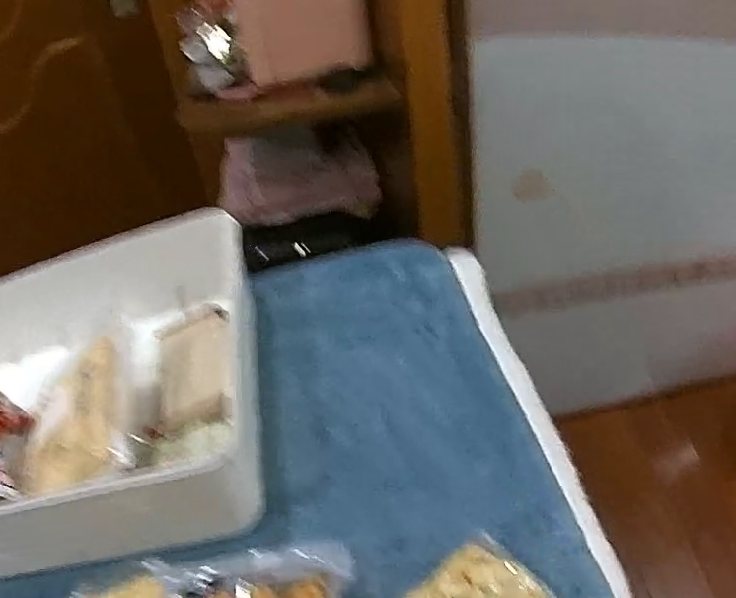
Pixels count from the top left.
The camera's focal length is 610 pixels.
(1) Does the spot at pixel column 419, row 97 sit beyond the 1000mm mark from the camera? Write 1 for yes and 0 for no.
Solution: 0
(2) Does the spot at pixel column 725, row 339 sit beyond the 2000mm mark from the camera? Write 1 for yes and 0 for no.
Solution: 0
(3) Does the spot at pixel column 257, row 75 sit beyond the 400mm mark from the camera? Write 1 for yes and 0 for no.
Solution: 1
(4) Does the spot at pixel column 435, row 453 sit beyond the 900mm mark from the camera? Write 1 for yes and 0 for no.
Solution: 0
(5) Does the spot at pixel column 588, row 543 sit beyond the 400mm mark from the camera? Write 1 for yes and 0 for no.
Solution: 0
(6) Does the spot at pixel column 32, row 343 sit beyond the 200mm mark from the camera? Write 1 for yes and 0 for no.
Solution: 1
